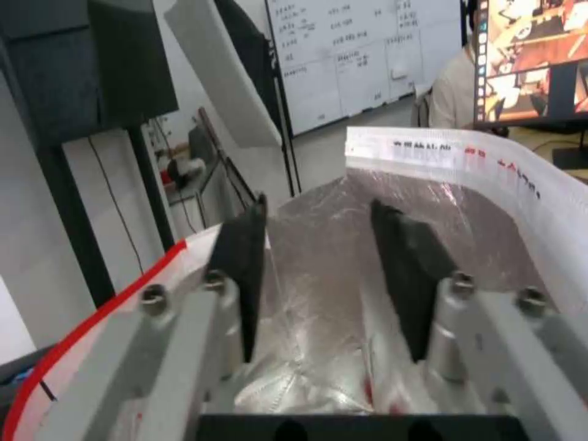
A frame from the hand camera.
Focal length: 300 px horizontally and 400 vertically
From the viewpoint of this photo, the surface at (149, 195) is 129.3cm away.
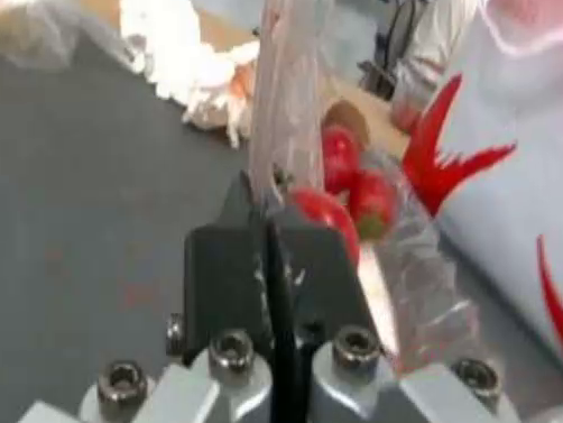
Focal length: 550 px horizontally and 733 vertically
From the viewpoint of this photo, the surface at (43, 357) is 14.8cm away.
